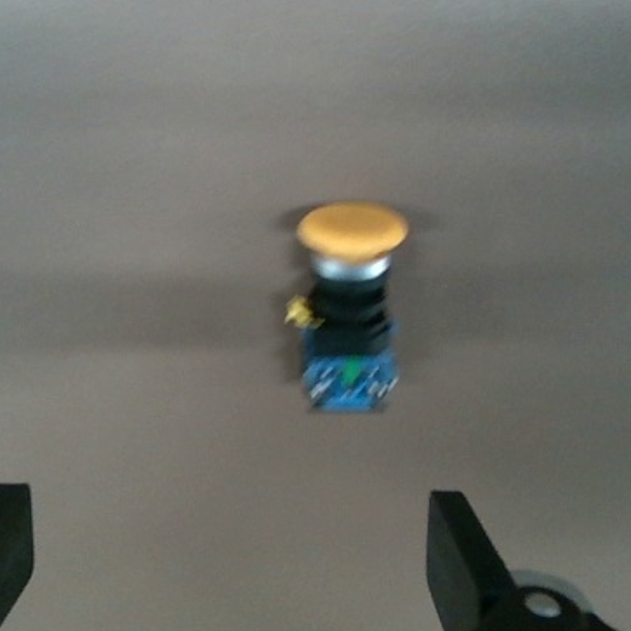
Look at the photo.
From the end effector fingertips to the button at x=348, y=305 it is 0.115 metres.
